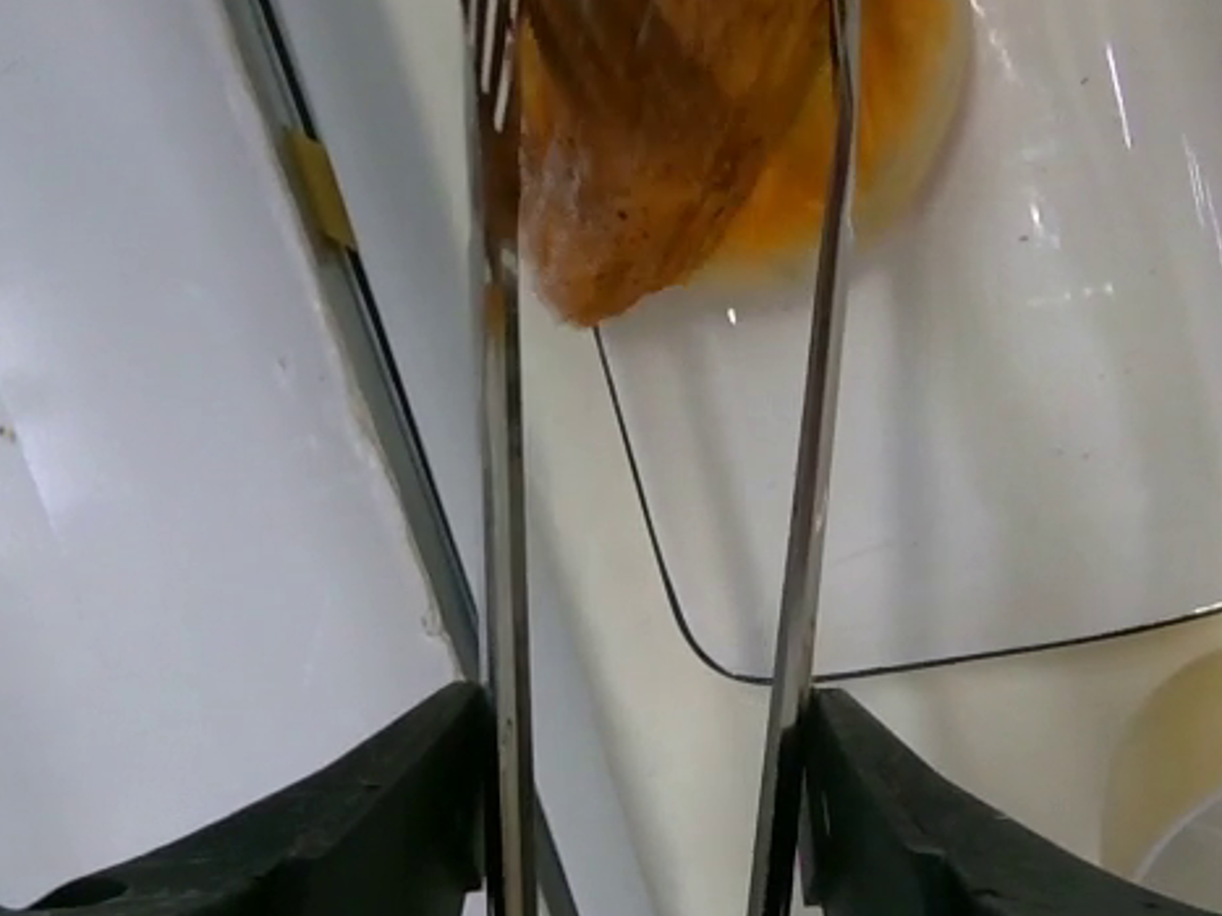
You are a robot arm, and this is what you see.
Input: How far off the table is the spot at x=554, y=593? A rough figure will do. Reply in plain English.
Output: The spot at x=554, y=593 is 0 inches above the table.
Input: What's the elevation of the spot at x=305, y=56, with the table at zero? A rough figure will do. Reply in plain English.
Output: Relative to the table, the height of the spot at x=305, y=56 is 0 inches.
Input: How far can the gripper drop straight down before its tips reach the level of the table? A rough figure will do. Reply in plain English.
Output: The tool tip's height over the table is 5 inches.
